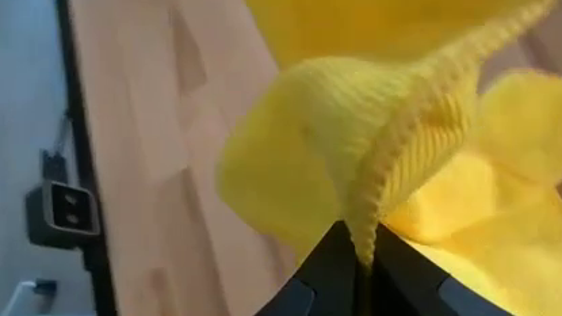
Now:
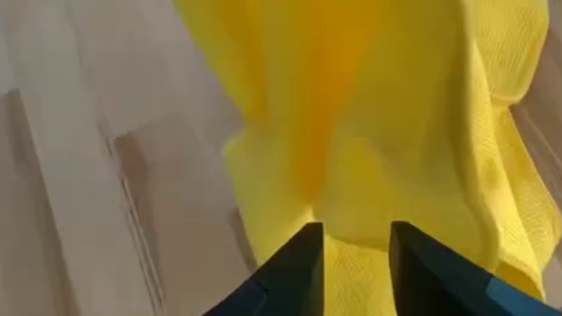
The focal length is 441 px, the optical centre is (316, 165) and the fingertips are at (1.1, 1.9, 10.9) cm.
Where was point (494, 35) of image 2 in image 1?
[535, 130]
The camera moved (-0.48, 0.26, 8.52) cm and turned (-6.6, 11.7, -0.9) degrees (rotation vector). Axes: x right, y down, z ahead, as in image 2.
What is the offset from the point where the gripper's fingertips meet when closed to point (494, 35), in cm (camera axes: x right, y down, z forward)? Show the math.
Match in image 1: (535, 130)
Lens distortion: small
Corrected for the turn = (535, 130) rotated by (6.6, -11.7, 0.9) degrees = (435, 85)
Disparity in x = 435 - 494 = -59 px
Pixels from centre = 435 - 316 = 119 px
Depth = (focal length × move right - pixels from centre × move ahead) / disparity = (441 × (-0.48) - 119 × 8.52) / (-59) = (-211.68 - 1013.88) / (-59) = -1225.56 / (-59) = 20.8 cm
Right of the camera = (x - centre x) × depth / focal length = (494 - 316) × 20.8 / 441 = 8.4 cm
Down from the camera = (y - centre y) × depth / focal length = (35 - 165) × 20.8 / 441 = -6.1 cm
From the fingertips = (right, down, depth) - fingertips = (8.4, -6.1, 20.8) - (1.1, 1.9, 10.9) = (7.3, -8.0, 9.9) cm
Between the fingers? no
